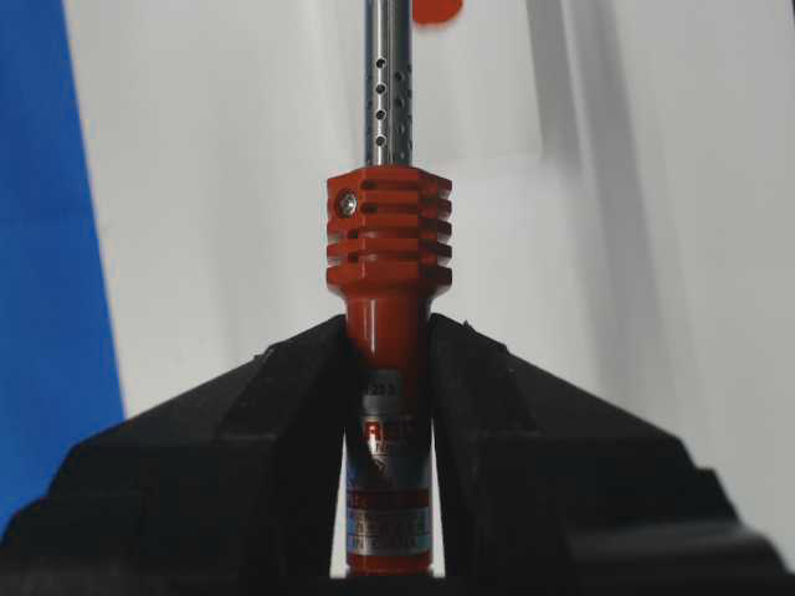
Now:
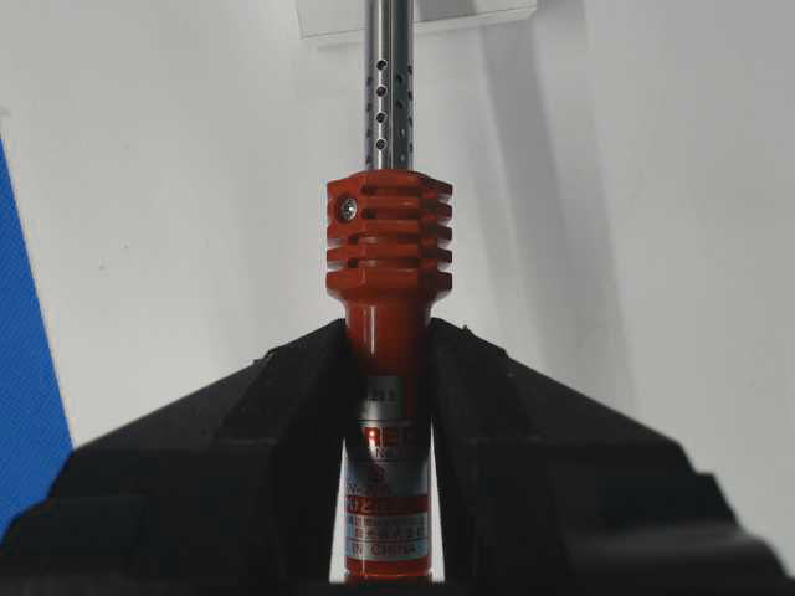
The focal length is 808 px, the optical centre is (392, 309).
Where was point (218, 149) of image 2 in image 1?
[304, 256]
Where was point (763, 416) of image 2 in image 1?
[774, 499]
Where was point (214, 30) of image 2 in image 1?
[308, 160]
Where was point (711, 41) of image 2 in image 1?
[714, 178]
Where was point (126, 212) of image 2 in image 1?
[223, 306]
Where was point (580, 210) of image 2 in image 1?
[609, 313]
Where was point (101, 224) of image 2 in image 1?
[201, 315]
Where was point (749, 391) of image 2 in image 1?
[761, 476]
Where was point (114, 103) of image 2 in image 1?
[221, 216]
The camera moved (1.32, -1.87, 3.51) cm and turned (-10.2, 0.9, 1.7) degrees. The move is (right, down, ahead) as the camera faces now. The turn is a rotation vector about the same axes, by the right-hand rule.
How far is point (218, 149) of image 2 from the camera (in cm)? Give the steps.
In image 1: (304, 256)
Lens distortion: small
Corrected for the turn = (304, 256) rotated by (10.2, -0.9, -1.7) degrees = (285, 111)
Shift in x = 285 - 218 = 67 px
Pixels from centre = 285 - 392 = -107 px
Depth = (focal length × move right - pixels from centre × move ahead) / shift = (808 × 1.32 - (-107) × 3.51) / 67 = (1066.56 - (-375.57)) / 67 = 1442.13 / 67 = 21.5 cm
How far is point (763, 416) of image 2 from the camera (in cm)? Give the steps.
In image 1: (774, 499)
Lens distortion: small
Corrected for the turn = (774, 499) rotated by (10.2, -0.9, -1.7) degrees = (753, 340)
Shift in y = 340 - 416 = -76 px
Pixels from centre = 340 - 309 = 31 px
Depth = (focal length × move down - pixels from centre × move ahead) / shift = (808 × (-1.87) - 31 × 3.51) / (-76) = (-1510.96 - 108.81) / (-76) = -1619.77 / (-76) = 21.3 cm
